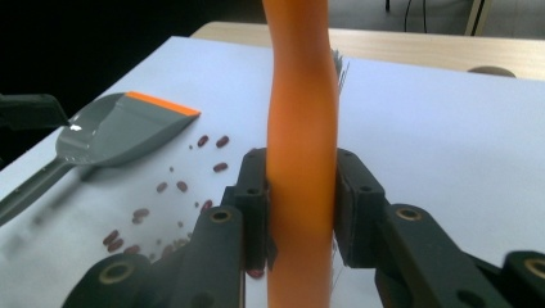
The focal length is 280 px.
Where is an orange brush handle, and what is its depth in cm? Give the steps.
Position in the image: (301, 135)
Endpoints: (267, 154), (334, 153)
Span in the image = sqrt((334 - 267)^2 + (154 - 153)^2) = 67 px
Actual span ≈ 2.0 cm
Depth = focal length * actual span / span in the image = 280 * 2.0 / 67 = 8.4 cm
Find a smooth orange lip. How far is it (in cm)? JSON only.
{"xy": [161, 103], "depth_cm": 42.0}
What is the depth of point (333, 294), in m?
0.20
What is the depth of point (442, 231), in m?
0.06
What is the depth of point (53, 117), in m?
0.20
